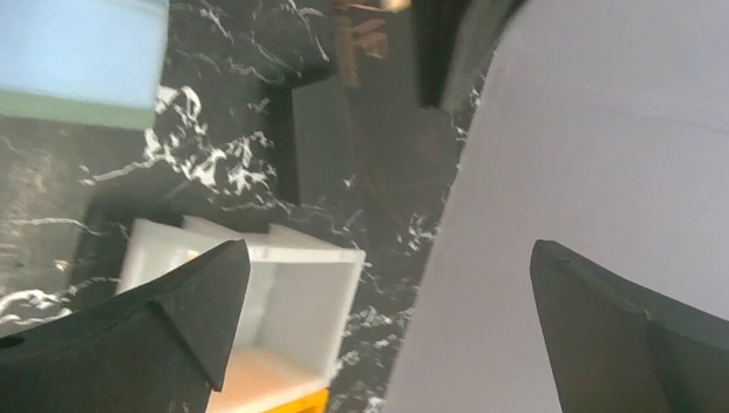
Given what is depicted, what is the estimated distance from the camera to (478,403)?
2.314 ft

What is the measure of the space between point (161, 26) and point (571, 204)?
0.575 metres

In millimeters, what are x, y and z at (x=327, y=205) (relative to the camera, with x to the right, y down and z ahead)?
(-36, -1, 509)

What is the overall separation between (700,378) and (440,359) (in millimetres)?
707

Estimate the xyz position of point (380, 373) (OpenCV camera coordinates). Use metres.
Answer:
(0.024, 0.235, 0.726)

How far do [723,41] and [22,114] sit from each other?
0.771 m

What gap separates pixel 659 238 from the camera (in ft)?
2.084

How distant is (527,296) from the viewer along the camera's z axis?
699mm

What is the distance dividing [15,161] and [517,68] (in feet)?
2.209

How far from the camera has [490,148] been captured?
760mm

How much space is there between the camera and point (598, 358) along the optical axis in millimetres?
99

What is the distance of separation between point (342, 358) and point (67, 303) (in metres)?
0.365

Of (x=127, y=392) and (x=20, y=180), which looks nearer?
(x=127, y=392)

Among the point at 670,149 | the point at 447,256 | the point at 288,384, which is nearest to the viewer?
the point at 288,384

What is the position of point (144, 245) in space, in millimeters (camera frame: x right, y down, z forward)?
(-127, 22, 304)

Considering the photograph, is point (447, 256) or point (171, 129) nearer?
point (171, 129)

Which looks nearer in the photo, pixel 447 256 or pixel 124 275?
pixel 124 275

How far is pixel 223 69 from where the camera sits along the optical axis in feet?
1.171

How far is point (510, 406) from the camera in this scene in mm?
685

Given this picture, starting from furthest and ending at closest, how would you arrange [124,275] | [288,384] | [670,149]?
[670,149]
[288,384]
[124,275]

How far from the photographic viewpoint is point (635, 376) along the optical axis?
0.084 metres

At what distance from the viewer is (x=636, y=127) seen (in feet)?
2.198

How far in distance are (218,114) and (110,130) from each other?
0.079m
